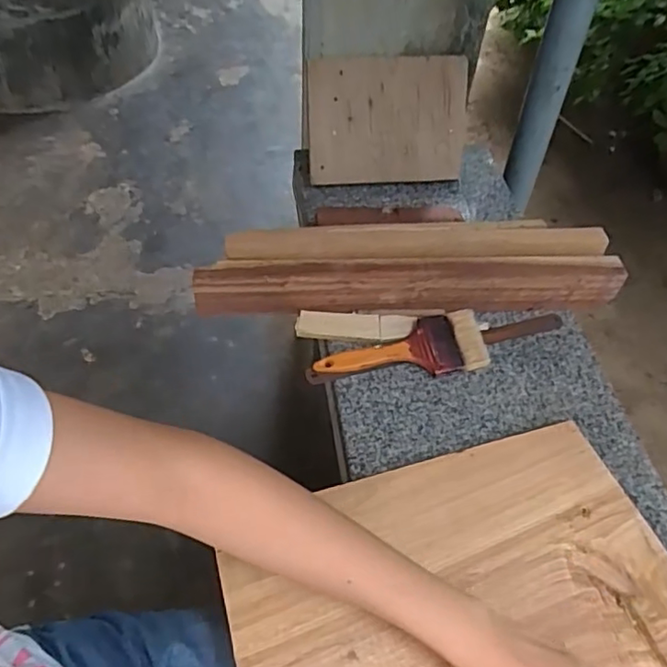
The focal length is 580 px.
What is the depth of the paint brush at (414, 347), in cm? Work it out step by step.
Opposite edges: (312, 372), (483, 336)
Actual span parallel to the image plane ≈ 18.9 cm
Apparent span = √((483 − 312)² + (372 − 336)²) = 175 px
Depth = focal length × actual span / apparent span = 580 × 18.9 / 175 = 62.6 cm
